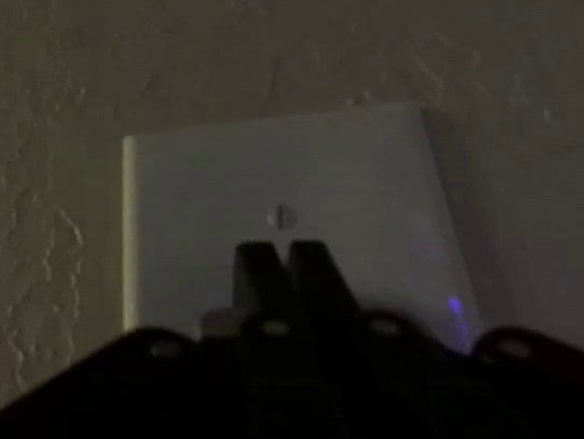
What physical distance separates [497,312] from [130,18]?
14.2cm

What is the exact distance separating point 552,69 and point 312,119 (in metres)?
0.07

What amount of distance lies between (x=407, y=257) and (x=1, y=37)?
0.15m

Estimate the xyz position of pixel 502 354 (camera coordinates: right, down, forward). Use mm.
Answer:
(31, 20, 126)

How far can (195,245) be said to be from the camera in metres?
0.20

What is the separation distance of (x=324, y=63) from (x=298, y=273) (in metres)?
0.10

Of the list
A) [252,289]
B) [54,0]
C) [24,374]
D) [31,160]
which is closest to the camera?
[252,289]

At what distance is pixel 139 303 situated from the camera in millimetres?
190

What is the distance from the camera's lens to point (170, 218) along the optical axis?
0.20 meters

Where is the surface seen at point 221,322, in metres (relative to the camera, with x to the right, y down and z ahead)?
(-0.017, 0.024, 0.185)

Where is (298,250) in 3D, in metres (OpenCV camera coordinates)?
(0.001, 0.006, 0.163)

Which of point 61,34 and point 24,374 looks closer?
point 24,374

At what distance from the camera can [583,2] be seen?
244 mm

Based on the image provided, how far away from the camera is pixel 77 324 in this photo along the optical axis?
19.0cm

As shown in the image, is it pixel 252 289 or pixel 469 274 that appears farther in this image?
pixel 469 274

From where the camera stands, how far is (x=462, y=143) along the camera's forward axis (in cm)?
21.9

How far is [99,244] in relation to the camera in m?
0.20

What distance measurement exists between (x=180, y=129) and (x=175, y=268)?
0.05 metres

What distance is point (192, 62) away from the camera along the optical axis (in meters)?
0.24

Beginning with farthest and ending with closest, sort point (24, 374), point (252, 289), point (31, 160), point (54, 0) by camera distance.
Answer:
point (54, 0)
point (31, 160)
point (24, 374)
point (252, 289)

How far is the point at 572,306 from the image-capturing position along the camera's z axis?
193mm

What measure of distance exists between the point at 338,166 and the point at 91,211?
0.07 m
